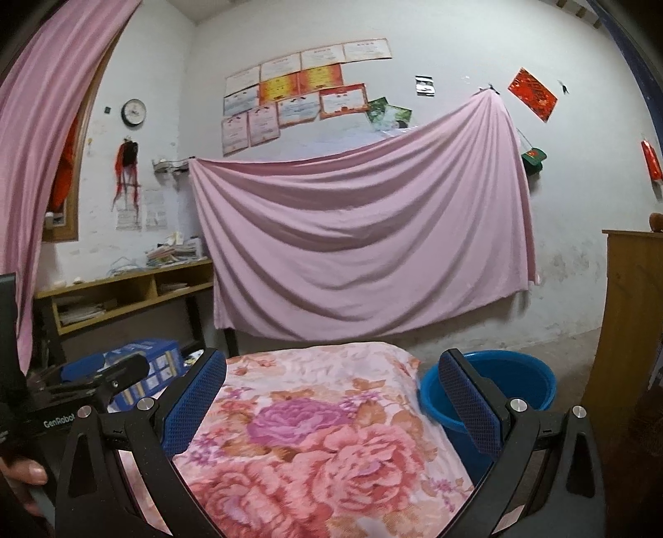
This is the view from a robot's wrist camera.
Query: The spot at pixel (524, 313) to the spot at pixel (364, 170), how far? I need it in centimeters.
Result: 118.3 centimeters
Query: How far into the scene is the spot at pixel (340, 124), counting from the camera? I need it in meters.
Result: 1.205 meters
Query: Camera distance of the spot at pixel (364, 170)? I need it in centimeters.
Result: 116.2 centimeters
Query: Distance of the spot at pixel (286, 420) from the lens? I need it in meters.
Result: 0.288 meters
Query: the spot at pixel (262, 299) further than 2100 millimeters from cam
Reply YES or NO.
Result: NO
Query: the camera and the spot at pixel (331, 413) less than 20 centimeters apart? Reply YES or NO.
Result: NO
